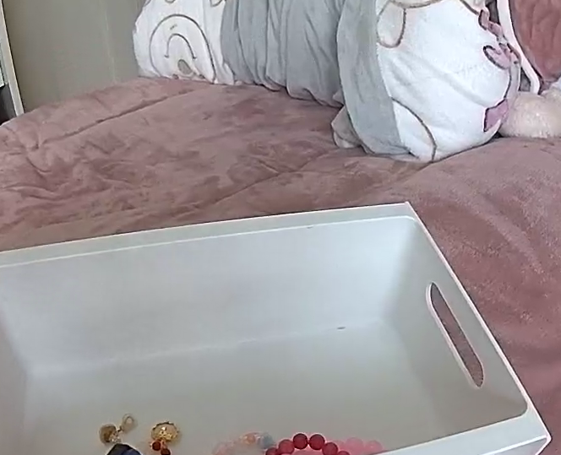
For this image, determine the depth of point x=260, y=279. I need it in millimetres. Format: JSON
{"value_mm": 342}

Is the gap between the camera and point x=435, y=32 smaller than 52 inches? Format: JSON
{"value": true}

